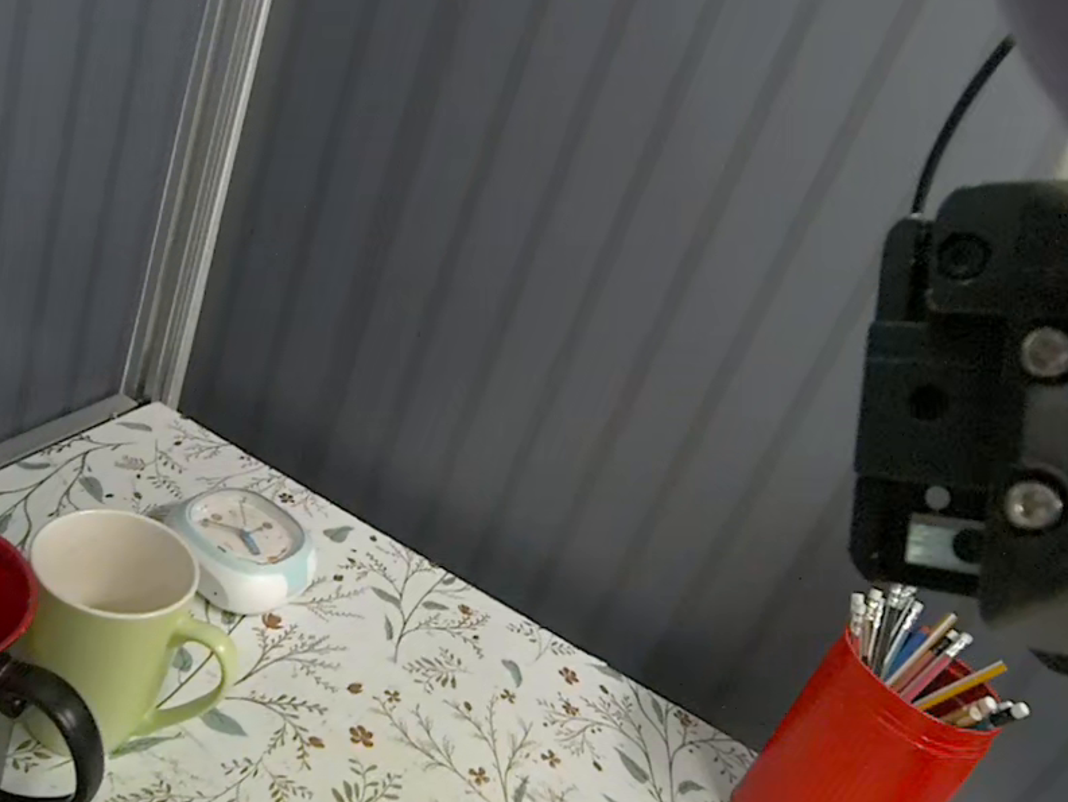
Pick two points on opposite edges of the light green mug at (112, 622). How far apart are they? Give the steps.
True size ≈ 11.9 cm
Edges: (63, 516), (162, 727)
Size in pixels = sqrt((162 - 63)^2 + (727 - 516)^2) = 233 px
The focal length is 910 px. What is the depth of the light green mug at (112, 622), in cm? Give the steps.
Distance from the camera = focal length * true size / size in pixels = 910 * 11.9 / 233 = 46.5 cm
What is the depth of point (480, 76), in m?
0.676
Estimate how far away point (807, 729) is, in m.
0.585
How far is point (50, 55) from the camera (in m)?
0.585
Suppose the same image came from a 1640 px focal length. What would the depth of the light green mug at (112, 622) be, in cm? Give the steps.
Distance from the camera = focal length * true size / size in pixels = 1640 * 11.9 / 233 = 83.8 cm
